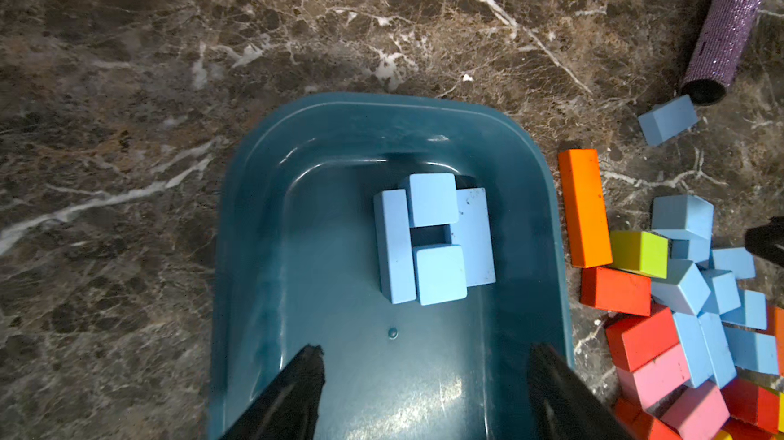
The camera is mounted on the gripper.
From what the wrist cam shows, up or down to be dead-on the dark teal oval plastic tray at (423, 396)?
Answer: down
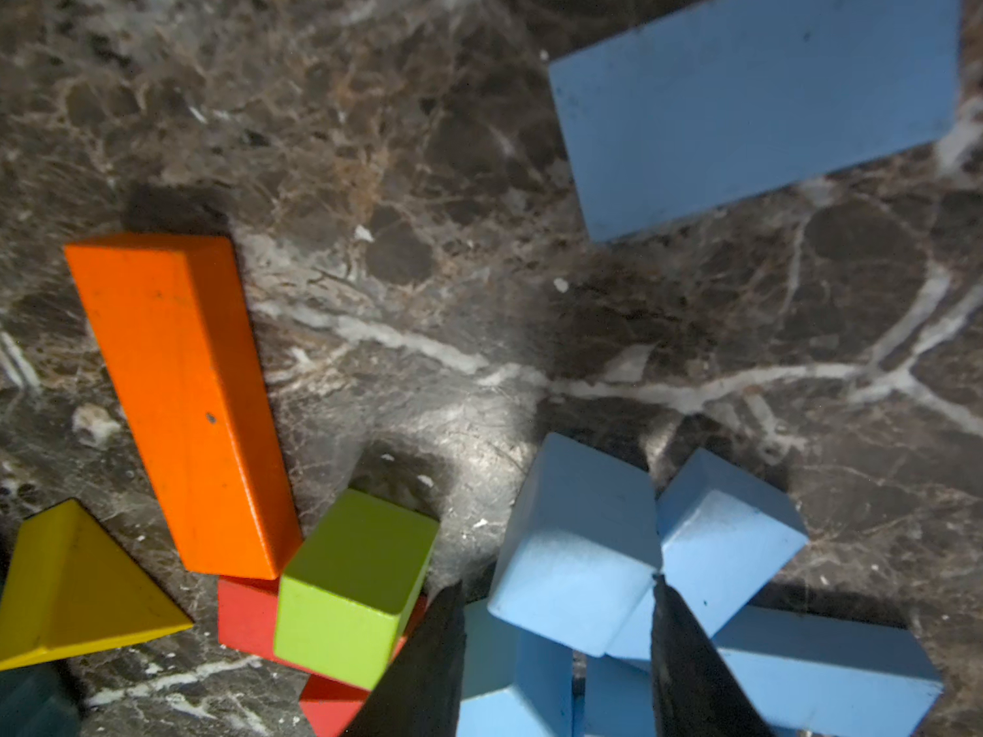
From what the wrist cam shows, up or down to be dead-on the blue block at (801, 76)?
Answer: up
